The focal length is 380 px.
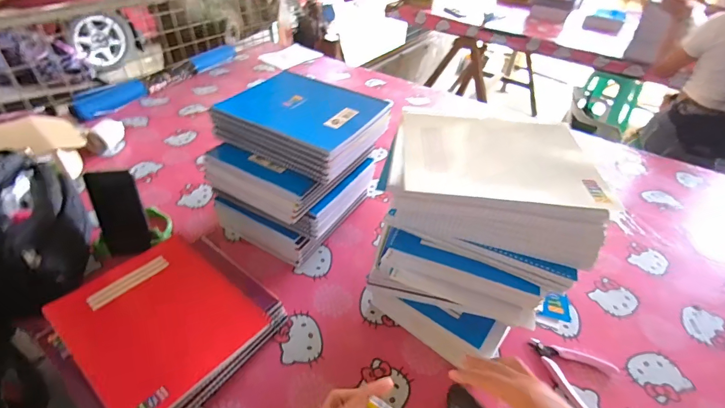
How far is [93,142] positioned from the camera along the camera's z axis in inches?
34.84

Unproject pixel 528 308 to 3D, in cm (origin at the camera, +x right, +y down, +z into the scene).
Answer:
(22.1, 13.9, 50.2)

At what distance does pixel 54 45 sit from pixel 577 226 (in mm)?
1605

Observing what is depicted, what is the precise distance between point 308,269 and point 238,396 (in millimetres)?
235

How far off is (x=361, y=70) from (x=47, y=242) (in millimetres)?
1151

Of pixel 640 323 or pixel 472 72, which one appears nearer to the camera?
pixel 640 323

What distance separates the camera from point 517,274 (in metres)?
0.478

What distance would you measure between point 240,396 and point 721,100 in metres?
1.705

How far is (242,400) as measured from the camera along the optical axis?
1.679ft

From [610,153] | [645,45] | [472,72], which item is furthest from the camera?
[472,72]

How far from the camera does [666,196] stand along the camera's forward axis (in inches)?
35.45

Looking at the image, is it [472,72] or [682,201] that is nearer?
[682,201]

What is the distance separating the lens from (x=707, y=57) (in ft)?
4.152

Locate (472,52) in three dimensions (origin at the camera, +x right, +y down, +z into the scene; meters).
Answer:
(0.608, -0.832, 2.072)

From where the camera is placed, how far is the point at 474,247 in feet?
1.629

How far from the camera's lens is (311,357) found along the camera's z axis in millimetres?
562

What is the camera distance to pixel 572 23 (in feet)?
7.736

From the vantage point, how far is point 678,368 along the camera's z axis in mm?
576

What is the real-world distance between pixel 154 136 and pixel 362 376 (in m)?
0.823

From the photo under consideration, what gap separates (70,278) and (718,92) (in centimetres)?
188.8

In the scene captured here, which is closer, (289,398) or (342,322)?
(289,398)

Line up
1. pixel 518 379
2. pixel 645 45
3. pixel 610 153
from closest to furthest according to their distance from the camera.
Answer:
pixel 518 379, pixel 610 153, pixel 645 45

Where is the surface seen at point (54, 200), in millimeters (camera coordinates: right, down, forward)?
(-490, -5, 598)
